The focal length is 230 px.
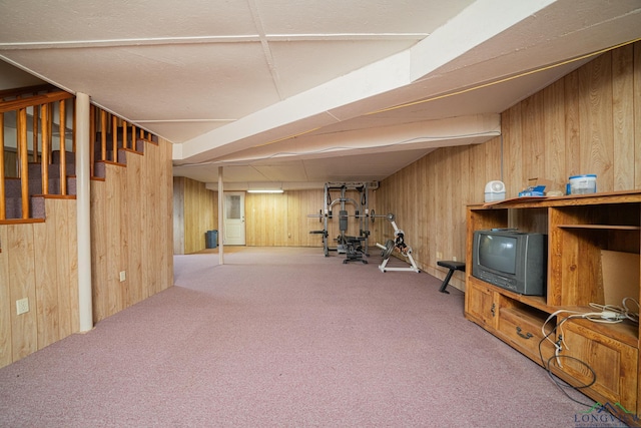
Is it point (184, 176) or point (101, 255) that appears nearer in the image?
point (101, 255)

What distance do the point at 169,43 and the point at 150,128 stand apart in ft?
6.20

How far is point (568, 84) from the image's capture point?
1.79 m

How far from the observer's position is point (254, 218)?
8.08 meters

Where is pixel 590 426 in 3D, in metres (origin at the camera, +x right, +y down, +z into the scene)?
(1.34, 1.05, 1.14)

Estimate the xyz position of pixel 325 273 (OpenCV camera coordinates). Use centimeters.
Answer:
(8, 109, 421)

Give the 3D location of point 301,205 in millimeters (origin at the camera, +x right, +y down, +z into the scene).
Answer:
(-645, -279, 7961)

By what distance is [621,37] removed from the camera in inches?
45.3

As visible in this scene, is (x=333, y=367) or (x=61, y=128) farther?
(x=61, y=128)

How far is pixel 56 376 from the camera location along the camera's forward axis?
1501 millimetres

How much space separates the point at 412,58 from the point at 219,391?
2365mm

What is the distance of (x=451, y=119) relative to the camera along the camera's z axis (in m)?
2.61

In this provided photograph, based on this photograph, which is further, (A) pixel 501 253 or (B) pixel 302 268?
(B) pixel 302 268

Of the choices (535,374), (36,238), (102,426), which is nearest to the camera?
(102,426)

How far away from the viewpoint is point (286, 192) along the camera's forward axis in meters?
8.05

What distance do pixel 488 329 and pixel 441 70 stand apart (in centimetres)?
210

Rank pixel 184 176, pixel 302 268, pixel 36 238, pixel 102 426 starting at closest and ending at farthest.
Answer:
pixel 102 426 → pixel 36 238 → pixel 302 268 → pixel 184 176

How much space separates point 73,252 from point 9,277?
402 millimetres

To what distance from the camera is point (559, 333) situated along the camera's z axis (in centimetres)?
143

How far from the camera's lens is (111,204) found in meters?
2.42

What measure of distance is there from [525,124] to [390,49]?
1690mm

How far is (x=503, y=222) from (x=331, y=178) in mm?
4769

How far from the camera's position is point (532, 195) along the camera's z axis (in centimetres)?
165
